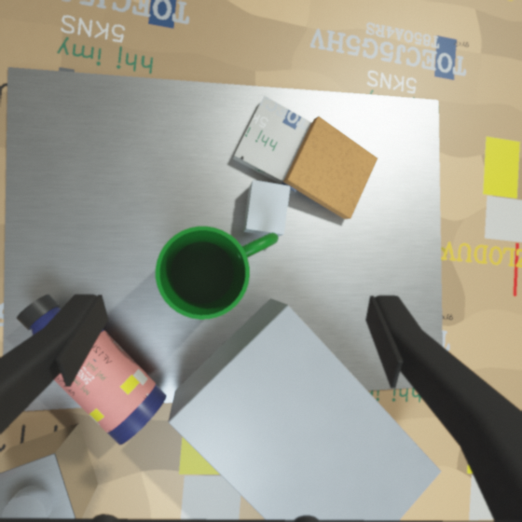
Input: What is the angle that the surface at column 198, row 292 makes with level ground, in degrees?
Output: roughly 0°
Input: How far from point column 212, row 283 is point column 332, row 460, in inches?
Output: roughly 7.2 in
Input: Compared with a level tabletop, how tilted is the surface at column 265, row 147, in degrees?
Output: roughly 0°
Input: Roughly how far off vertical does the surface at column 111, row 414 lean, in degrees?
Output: roughly 77°
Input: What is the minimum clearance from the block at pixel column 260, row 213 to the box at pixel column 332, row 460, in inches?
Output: roughly 2.4 in
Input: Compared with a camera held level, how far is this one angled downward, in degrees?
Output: roughly 80°
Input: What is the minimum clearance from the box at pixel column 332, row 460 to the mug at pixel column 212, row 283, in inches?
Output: roughly 1.3 in
